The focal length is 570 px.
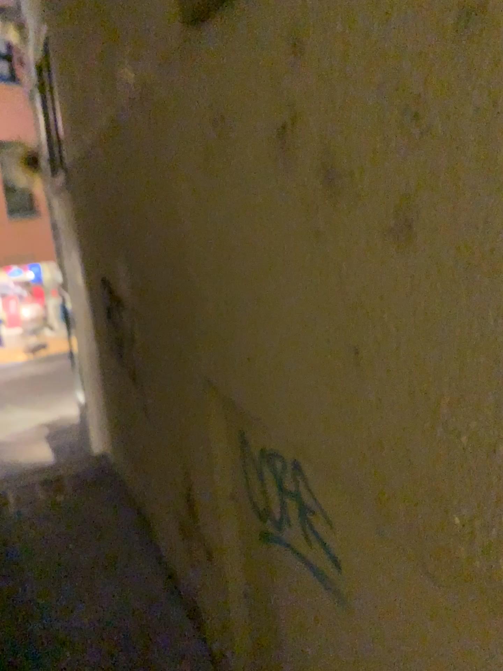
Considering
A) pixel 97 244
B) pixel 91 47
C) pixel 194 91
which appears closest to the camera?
pixel 194 91

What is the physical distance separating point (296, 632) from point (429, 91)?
1.80m

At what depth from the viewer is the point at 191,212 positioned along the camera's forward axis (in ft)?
6.45

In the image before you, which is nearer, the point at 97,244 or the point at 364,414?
the point at 364,414

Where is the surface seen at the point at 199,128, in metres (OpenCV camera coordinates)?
(-0.16, -0.62, 1.76)

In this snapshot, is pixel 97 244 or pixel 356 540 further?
pixel 97 244

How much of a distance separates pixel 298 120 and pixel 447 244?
499 mm

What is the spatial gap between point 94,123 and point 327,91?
8.68ft

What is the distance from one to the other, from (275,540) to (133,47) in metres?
1.97

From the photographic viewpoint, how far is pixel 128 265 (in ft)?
10.4

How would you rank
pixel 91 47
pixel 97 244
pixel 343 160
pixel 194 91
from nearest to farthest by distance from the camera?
pixel 343 160 → pixel 194 91 → pixel 91 47 → pixel 97 244

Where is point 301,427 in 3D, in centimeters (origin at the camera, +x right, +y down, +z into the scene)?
(13, 26, 147)

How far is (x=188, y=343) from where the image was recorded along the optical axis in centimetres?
231

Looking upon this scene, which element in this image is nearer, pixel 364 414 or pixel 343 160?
pixel 343 160

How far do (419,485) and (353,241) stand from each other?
0.47 m

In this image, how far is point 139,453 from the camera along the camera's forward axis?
4.08 meters

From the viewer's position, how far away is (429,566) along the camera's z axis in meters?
1.12

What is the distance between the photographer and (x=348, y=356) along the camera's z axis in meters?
1.18

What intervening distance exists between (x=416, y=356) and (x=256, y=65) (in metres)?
0.81

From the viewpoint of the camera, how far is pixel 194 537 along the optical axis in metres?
2.94

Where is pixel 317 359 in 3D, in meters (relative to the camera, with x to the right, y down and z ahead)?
(0.15, 0.07, 1.31)

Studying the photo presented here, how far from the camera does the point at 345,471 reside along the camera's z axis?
131cm

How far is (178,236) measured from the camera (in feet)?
7.09
